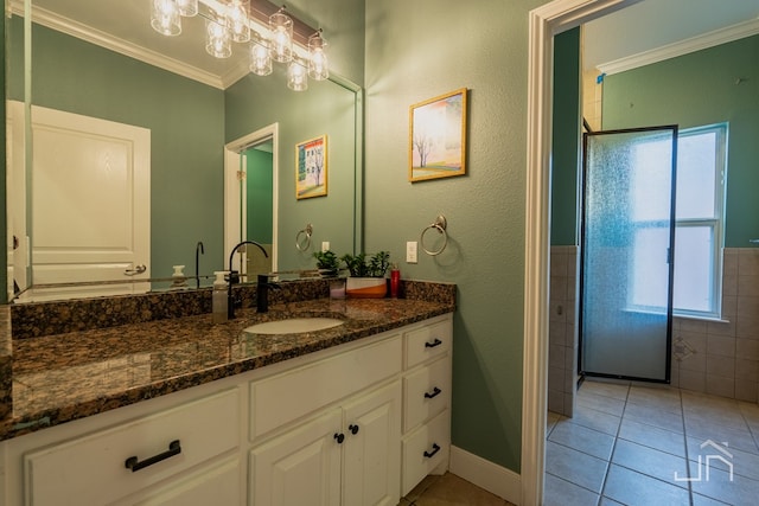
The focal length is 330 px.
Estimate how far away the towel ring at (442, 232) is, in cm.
168.6
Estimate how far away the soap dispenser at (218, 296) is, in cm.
118.5
